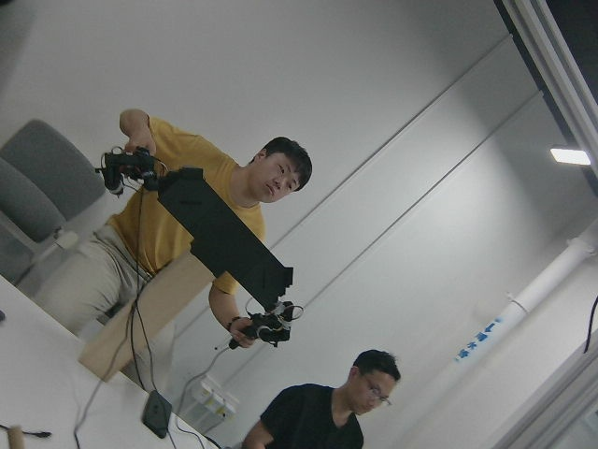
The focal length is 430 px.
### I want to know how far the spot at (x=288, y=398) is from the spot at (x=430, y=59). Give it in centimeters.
About 206.3 cm, straight-line.

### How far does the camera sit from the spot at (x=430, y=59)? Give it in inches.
Roughly 102.3 in from the viewpoint.

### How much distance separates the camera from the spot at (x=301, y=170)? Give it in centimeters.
Around 146.8 cm.

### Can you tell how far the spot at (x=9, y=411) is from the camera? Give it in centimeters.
Its depth is about 81.8 cm.

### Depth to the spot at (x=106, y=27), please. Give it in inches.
Estimated at 83.3 in.

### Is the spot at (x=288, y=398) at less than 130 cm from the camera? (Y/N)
N

